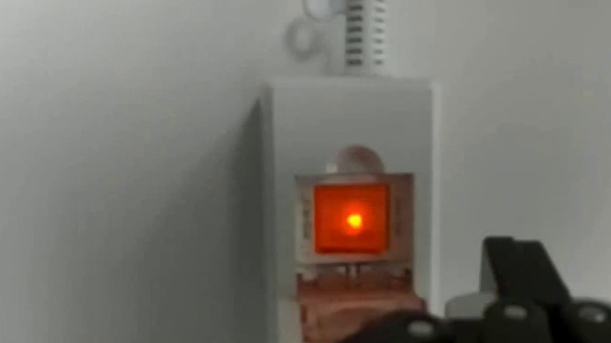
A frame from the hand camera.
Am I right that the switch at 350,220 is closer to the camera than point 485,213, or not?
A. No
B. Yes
B.
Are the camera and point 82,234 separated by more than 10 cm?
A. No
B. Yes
B.
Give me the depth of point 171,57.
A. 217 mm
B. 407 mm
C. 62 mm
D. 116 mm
A.
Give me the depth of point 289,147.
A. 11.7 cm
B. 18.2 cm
B.
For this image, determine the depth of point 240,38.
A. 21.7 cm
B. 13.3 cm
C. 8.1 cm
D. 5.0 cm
A.
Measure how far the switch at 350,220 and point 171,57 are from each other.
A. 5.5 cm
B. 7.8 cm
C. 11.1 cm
B.
